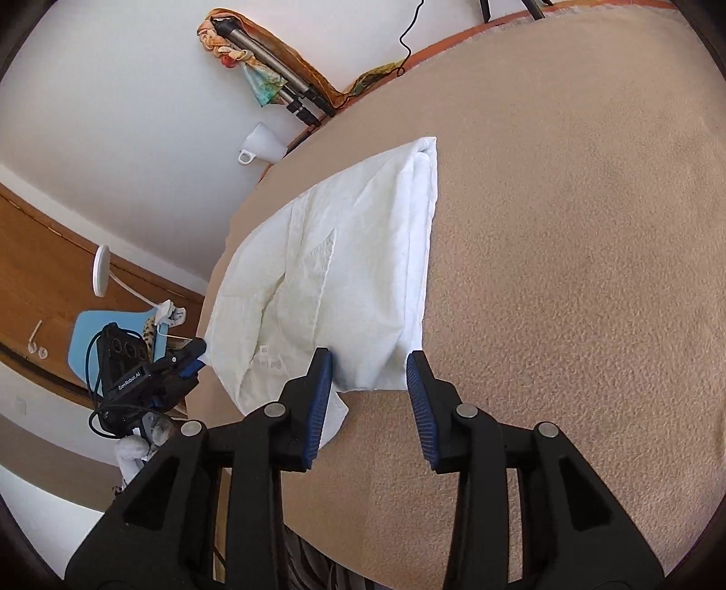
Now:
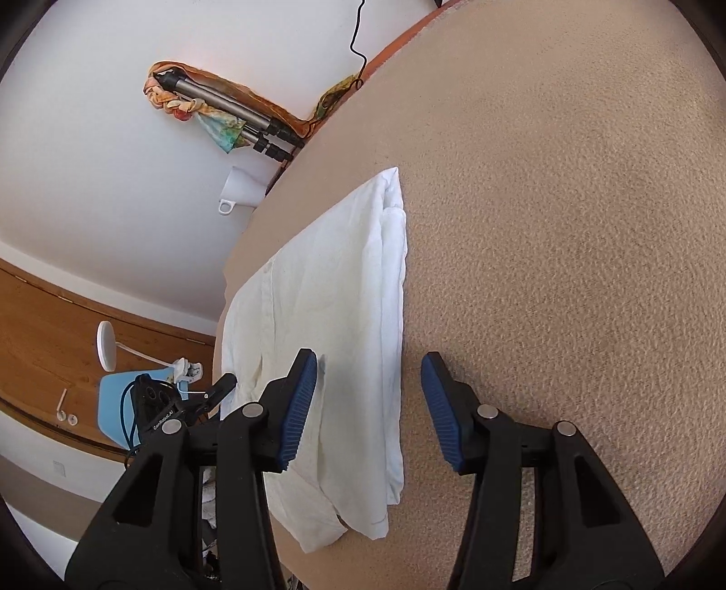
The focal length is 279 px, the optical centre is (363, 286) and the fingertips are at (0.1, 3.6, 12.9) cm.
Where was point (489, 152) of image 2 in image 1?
[519, 145]
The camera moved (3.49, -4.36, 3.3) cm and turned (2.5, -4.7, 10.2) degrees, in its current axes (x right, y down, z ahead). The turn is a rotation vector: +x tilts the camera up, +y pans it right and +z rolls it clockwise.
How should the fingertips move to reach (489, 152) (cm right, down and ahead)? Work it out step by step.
Same point in image 1: (519, 145)
Lens distortion: too large to triangulate
Estimated depth ≈ 12.2 cm
Right of the camera ≈ 6.5 cm
Down from the camera ≈ -7.0 cm
From the fingertips = (right, down, depth) − fingertips = (6.5, -7.0, 12.2) − (0.1, 3.6, 12.9) = (6.4, -10.6, -0.7) cm
Would the fingertips close on that exact spot? no
